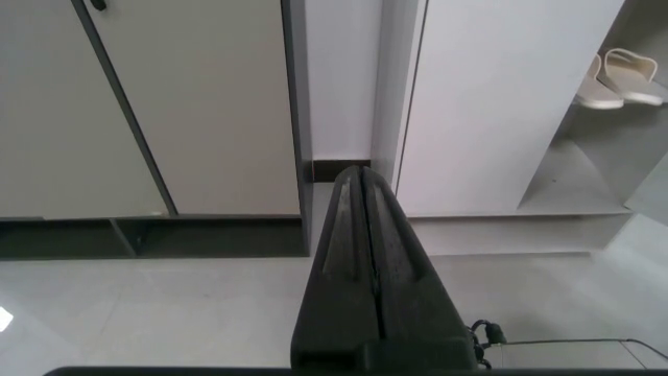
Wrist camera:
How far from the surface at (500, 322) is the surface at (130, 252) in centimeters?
Approximately 83.6 cm

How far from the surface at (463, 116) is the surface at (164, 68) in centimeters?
Approximately 48.0 cm

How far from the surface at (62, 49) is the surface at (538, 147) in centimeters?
Approximately 78.5 cm

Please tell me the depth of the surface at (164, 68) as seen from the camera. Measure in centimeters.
Approximately 50.2 cm

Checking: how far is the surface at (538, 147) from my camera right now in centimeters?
Approximately 62.4 cm

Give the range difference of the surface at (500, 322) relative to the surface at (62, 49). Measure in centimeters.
Approximately 24.5 cm

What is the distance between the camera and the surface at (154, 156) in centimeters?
Approximately 60.7 cm

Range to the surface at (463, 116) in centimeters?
Approximately 57.5 cm

